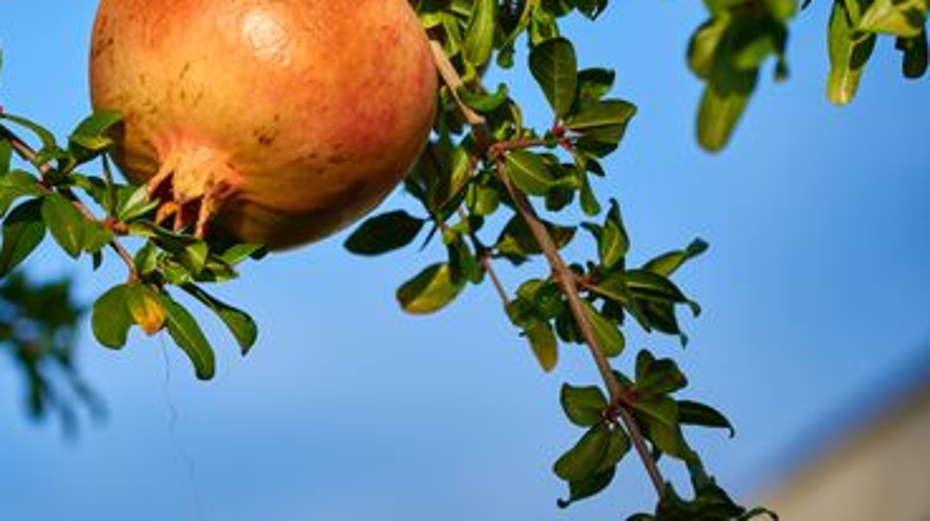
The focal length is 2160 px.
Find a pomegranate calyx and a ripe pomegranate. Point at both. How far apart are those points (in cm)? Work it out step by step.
Pomegranate calyx: at (192, 184), depth ≈ 56.1 cm
Ripe pomegranate: at (260, 79), depth ≈ 55.0 cm
Gap across the image ≈ 3.3 cm
Depth gap = 56.1 - 55.0 = 1.1 cm
Straight-line distance = sqrt(gap across the image^2 + depth gap^2) = sqrt(3.3^2 + 1.1^2) = 3.5 cm
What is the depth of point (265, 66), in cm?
55.0
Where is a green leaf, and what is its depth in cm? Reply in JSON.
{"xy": [848, 36], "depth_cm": 59.0}
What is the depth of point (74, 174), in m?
0.586
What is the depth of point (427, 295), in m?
0.675
